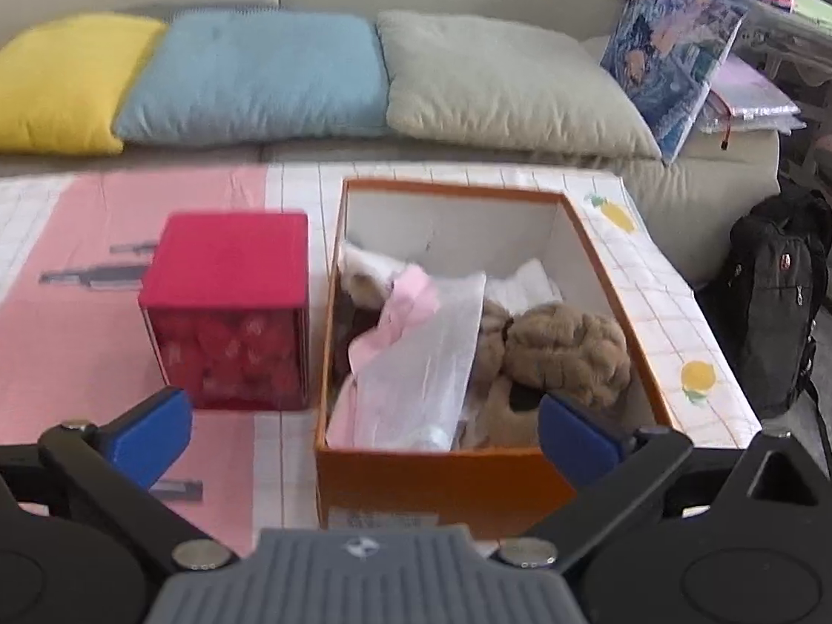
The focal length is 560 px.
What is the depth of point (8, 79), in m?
0.793
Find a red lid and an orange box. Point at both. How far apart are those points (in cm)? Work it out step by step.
Red lid: pixel (225, 259), depth ≈ 40.9 cm
Orange box: pixel (451, 228), depth ≈ 54.5 cm
Offset in the image plane ≈ 19.2 cm
Depth offset = 54.5 - 40.9 = 13.6 cm
Distance = √(offset in the image plane² + depth offset²) = √(19.2² + 13.6²) = 23.5 cm
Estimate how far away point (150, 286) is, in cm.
38.0
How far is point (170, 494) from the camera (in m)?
0.370
